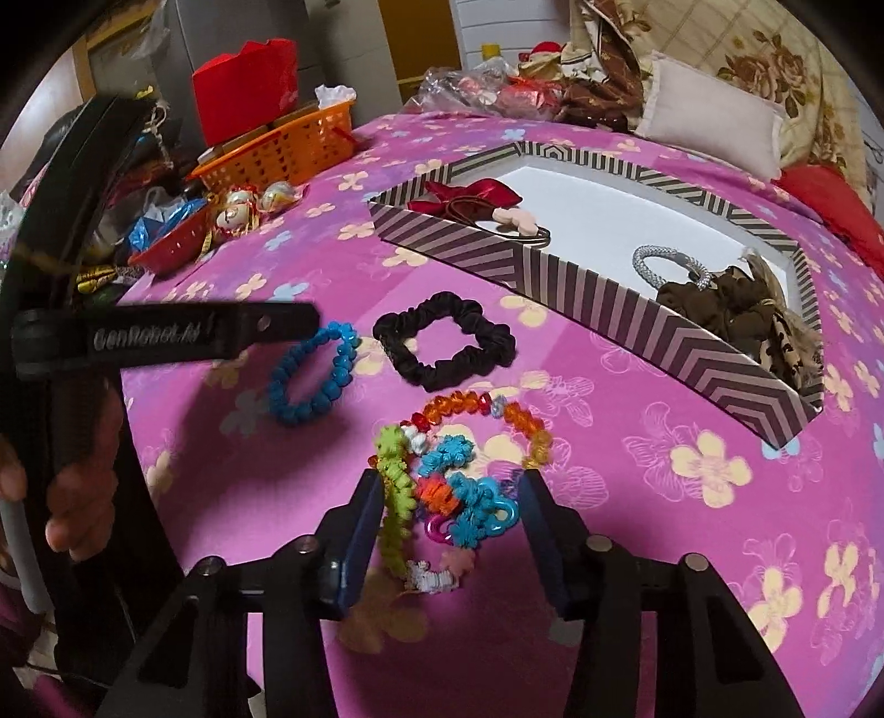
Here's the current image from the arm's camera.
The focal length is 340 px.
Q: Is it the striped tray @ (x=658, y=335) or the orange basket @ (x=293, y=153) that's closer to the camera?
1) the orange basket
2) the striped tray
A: 2
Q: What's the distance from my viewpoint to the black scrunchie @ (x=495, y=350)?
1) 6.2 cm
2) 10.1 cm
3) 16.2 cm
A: 3
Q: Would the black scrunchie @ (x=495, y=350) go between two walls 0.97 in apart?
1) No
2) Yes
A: 1
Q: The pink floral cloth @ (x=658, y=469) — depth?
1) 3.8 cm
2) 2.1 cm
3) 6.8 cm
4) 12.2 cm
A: 4
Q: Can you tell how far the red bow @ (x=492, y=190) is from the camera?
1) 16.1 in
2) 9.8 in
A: 2
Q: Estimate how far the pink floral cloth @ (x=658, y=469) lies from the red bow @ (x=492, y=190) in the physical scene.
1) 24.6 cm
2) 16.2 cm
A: 1
